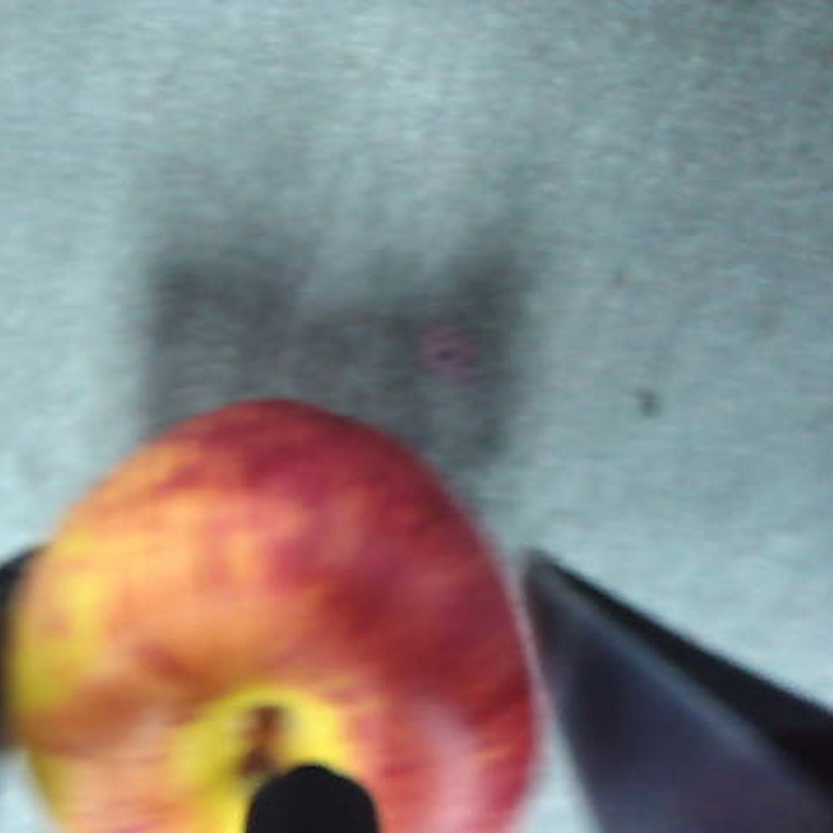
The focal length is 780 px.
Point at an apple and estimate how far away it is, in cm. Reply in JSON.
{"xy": [271, 599], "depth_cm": 8.6}
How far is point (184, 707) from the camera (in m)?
0.09
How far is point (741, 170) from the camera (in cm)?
13.7
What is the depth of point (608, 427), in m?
0.15
